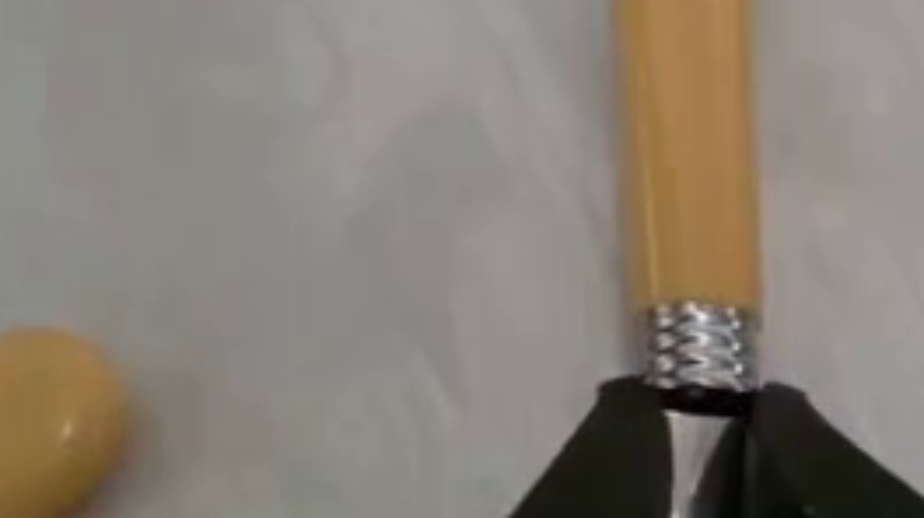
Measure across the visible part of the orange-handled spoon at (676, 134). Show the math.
Physical size ≈ 1.3 cm
Edge pixels: (623, 137), (752, 130)
Size in pixels = √((752 − 623)² + (137 − 130)²) = 129 px
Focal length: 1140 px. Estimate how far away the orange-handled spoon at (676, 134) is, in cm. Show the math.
Distance from the camera = focal length × physical size ÷ size in pixels = 1140 × 1.3 ÷ 129 = 11.5 cm
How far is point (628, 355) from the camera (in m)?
0.104
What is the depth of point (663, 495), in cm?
8.1
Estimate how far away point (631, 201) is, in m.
0.113
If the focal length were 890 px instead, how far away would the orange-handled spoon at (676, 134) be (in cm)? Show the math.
Distance from the camera = focal length × physical size ÷ size in pixels = 890 × 1.3 ÷ 129 = 9.0 cm
